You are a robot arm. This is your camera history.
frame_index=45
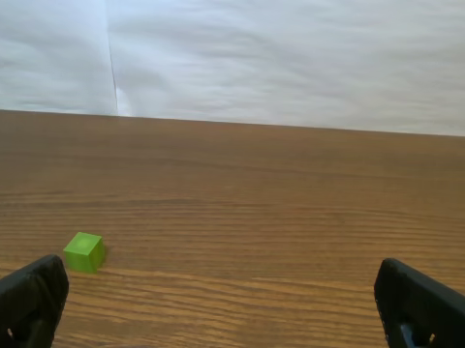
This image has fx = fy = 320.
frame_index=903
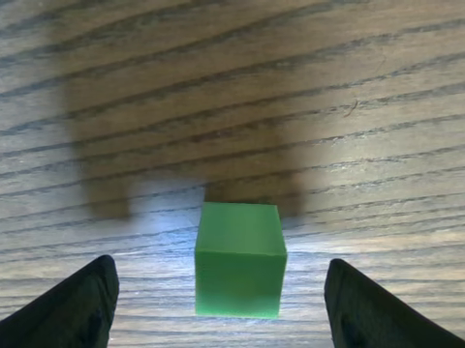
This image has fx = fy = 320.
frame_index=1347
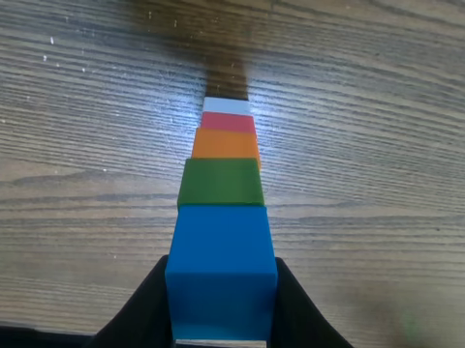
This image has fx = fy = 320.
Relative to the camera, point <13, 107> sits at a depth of 0.18 metres.
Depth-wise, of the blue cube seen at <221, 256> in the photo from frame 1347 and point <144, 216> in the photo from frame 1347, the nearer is the blue cube seen at <221, 256> in the photo from frame 1347.
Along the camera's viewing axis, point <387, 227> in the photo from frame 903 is 0.12 metres out.
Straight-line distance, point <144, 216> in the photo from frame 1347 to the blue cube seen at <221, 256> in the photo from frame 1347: 0.16 metres.
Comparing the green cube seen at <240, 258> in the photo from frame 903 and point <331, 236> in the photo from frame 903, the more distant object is point <331, 236> in the photo from frame 903.
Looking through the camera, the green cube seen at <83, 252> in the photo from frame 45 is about 0.29 metres away.
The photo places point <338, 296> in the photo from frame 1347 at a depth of 0.28 metres.
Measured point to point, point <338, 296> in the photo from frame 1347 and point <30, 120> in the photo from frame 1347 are 0.28 metres apart.
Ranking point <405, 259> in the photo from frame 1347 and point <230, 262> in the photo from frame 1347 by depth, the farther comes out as point <405, 259> in the photo from frame 1347.
